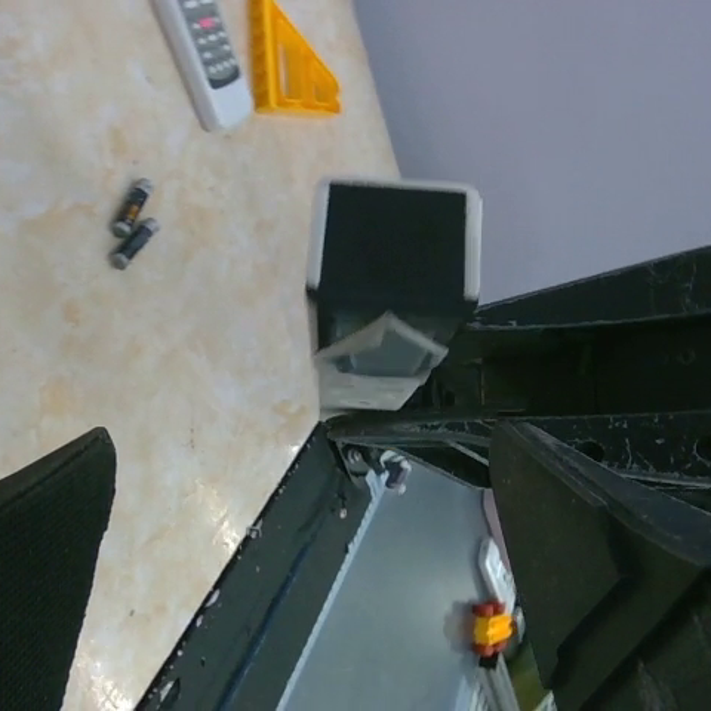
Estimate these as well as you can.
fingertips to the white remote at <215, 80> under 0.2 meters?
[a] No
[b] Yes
a
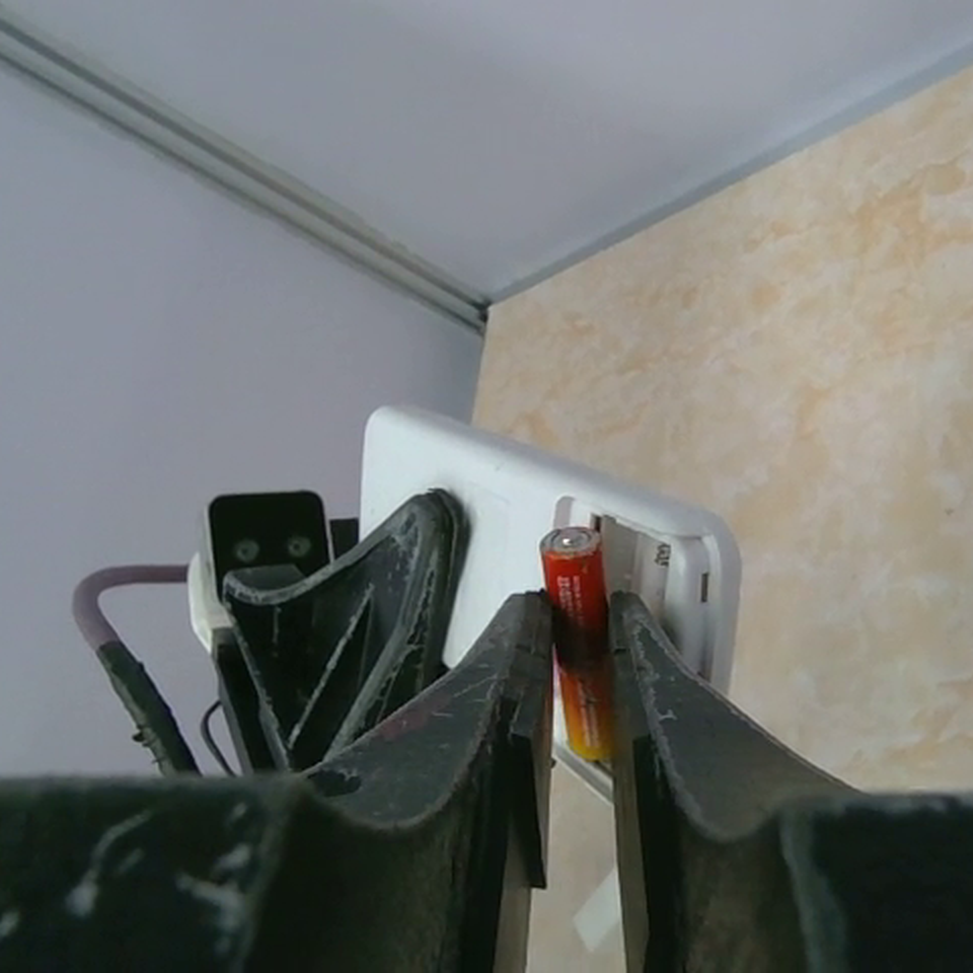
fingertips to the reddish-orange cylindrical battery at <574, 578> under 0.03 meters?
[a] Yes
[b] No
a
